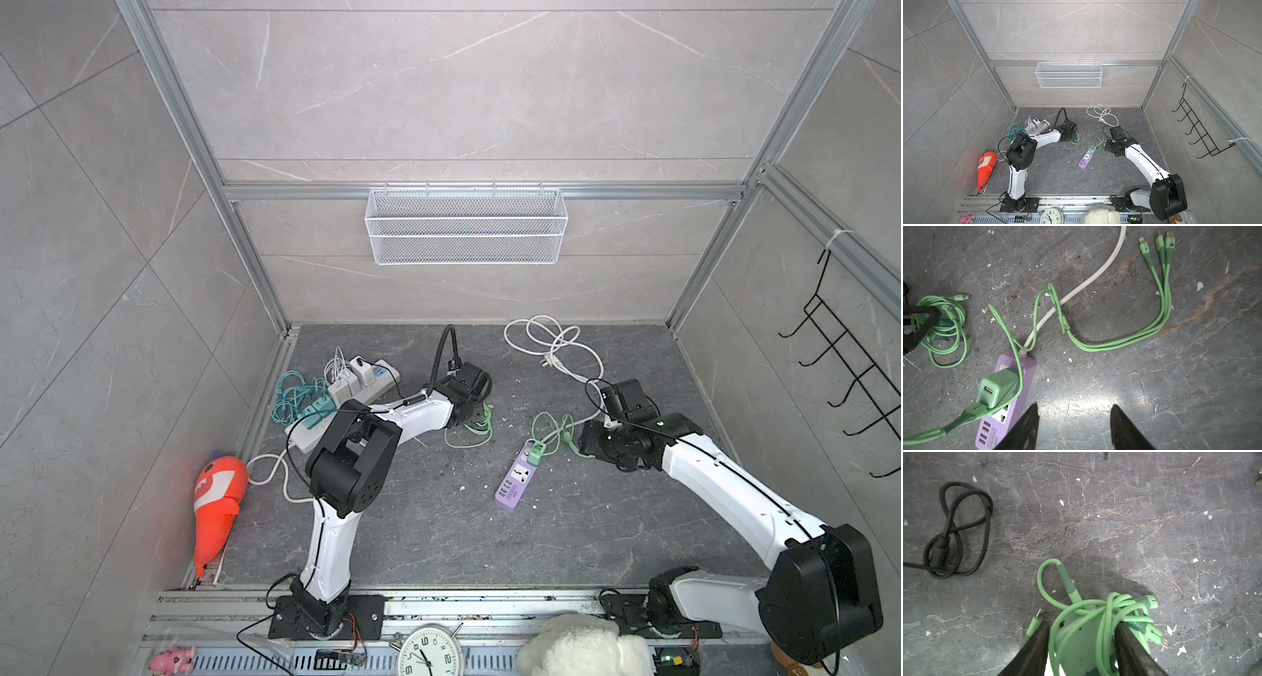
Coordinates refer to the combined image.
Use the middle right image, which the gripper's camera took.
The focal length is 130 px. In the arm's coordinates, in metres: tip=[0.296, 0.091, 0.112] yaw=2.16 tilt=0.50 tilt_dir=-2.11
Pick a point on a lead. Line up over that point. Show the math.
Lead: at (1165, 303)
Where the gripper would land: (1088, 371)
Offset right in the picture: about 0.102 m
Offset up in the picture: about 0.091 m
Picture right, in the arm's axes = (cos(yaw), sin(yaw)) = (cos(2.16), sin(2.16)) = (-0.556, 0.831)
Picture up, in the arm's axes = (-sin(yaw), cos(yaw)) = (-0.831, -0.556)
Move = offset right * picture right + offset up * picture up = 0.102 * (-0.556, 0.831) + 0.091 * (-0.831, -0.556) = (-0.132, 0.034) m
Target = tip + move = (0.296, 0.091) + (-0.132, 0.034) = (0.164, 0.125) m
Length of the move = sqrt((-0.132)^2 + 0.034^2) = 0.136 m
Lined up before moving (within 0.02 m)? 0.136 >= 0.02, so no
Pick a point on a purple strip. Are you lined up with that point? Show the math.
Purple strip: at (1028, 369)
Where the gripper would land: (1088, 371)
Offset right in the picture: about -0.091 m
Offset up in the picture: about 0.003 m
Picture right, in the arm's axes = (cos(yaw), sin(yaw)) = (cos(2.16), sin(2.16)) = (-0.556, 0.831)
Picture up, in the arm's axes = (-sin(yaw), cos(yaw)) = (-0.831, -0.556)
Move = offset right * picture right + offset up * picture up = -0.091 * (-0.556, 0.831) + 0.003 * (-0.831, -0.556) = (0.048, -0.077) m
Target = tip + move = (0.296, 0.091) + (0.048, -0.077) = (0.344, 0.014) m
Length of the move = sqrt(0.048^2 + (-0.077)^2) = 0.091 m
Lined up (within 0.02 m)? 0.091 >= 0.02, so no
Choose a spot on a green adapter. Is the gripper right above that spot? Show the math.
Green adapter: at (998, 387)
Where the gripper would land: (1088, 371)
Offset right in the picture: about -0.093 m
Offset up in the picture: about -0.003 m
Picture right, in the arm's axes = (cos(yaw), sin(yaw)) = (cos(2.16), sin(2.16)) = (-0.556, 0.831)
Picture up, in the arm's axes = (-sin(yaw), cos(yaw)) = (-0.831, -0.556)
Move = offset right * picture right + offset up * picture up = -0.093 * (-0.556, 0.831) + (-0.003) * (-0.831, -0.556) = (0.054, -0.076) m
Target = tip + move = (0.296, 0.091) + (0.054, -0.076) = (0.350, 0.015) m
Length of the move = sqrt(0.054^2 + (-0.076)^2) = 0.093 m
Lined up (within 0.02 m)? 0.093 >= 0.02, so no
